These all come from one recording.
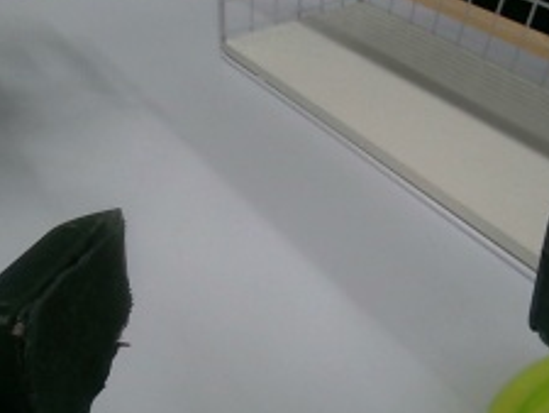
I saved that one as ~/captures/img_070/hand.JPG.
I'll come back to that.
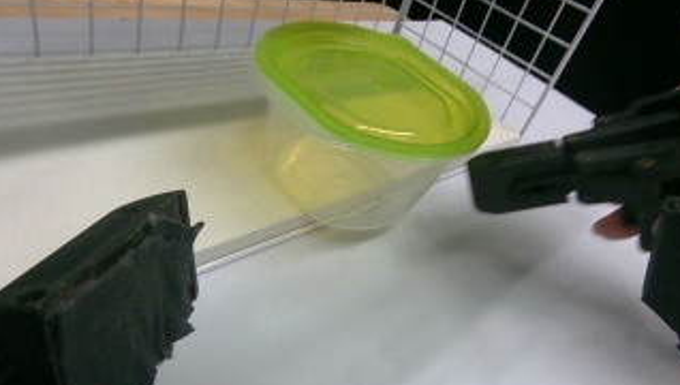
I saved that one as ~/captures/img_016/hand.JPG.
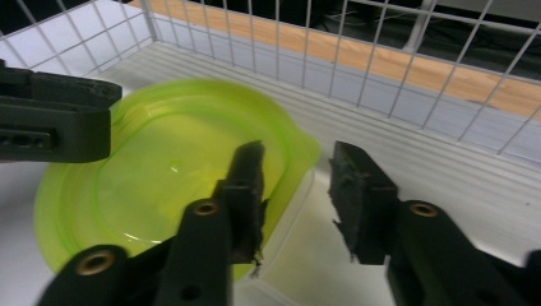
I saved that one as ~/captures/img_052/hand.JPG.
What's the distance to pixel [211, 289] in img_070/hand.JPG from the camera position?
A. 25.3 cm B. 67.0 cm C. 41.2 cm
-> A
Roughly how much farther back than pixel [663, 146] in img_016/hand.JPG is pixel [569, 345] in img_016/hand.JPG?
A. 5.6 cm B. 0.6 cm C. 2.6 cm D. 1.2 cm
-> A
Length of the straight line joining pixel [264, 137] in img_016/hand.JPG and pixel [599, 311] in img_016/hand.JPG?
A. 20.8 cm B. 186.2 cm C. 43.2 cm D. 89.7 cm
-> A
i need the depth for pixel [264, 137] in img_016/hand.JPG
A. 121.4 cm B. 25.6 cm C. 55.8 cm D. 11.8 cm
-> B
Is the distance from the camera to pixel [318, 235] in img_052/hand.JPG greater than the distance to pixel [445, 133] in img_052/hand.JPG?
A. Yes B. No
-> B
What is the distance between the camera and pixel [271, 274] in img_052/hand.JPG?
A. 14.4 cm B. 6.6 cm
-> A
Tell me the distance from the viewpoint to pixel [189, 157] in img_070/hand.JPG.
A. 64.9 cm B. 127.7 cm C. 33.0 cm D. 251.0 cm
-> C
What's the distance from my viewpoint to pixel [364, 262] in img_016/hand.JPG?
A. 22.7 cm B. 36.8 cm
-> A
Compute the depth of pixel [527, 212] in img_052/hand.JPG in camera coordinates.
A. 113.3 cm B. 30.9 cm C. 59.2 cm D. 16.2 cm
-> D
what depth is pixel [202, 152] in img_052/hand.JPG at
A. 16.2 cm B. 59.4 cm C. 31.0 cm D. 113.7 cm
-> A
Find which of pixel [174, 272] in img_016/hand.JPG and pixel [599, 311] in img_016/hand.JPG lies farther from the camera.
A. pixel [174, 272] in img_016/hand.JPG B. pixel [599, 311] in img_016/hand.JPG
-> B
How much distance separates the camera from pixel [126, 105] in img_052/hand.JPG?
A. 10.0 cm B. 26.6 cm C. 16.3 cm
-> C
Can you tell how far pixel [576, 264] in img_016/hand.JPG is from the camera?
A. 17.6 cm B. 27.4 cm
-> B
